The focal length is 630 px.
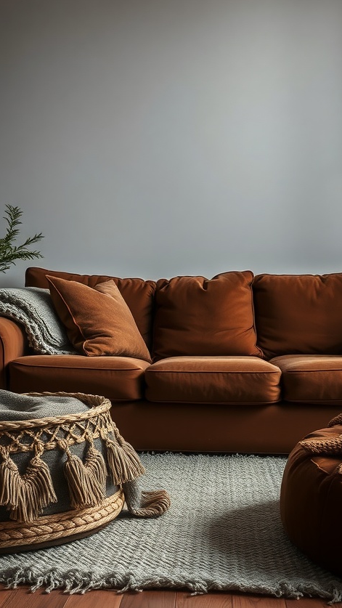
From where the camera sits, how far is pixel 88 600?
1.43 metres

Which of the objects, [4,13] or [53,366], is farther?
[4,13]

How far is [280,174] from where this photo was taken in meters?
3.79

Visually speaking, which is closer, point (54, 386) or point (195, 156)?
point (54, 386)

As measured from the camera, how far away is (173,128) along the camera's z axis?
384 cm

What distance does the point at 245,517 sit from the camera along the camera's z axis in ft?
6.25

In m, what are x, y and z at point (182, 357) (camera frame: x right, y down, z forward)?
(0.06, 0.26, 3.00)

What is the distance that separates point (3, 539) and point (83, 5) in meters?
3.30

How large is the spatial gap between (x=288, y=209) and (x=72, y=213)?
130 cm

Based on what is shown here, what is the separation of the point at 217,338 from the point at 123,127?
58.7 inches

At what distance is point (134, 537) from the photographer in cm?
177

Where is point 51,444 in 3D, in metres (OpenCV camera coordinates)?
(-0.32, 0.38, 1.71)

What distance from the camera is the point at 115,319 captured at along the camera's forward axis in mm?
3050

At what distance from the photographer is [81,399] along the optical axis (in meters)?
2.09

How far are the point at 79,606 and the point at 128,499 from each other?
0.54 m

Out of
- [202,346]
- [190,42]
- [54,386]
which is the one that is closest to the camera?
[54,386]

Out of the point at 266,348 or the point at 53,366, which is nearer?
the point at 53,366

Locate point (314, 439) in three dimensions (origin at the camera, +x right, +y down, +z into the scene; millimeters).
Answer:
(398, 378, 1751)

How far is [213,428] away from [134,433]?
34cm

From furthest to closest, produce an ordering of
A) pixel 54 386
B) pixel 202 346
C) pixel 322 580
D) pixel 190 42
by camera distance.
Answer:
1. pixel 190 42
2. pixel 202 346
3. pixel 54 386
4. pixel 322 580

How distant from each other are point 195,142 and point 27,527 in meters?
2.73

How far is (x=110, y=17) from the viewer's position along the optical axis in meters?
3.87

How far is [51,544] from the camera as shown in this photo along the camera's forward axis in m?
1.71
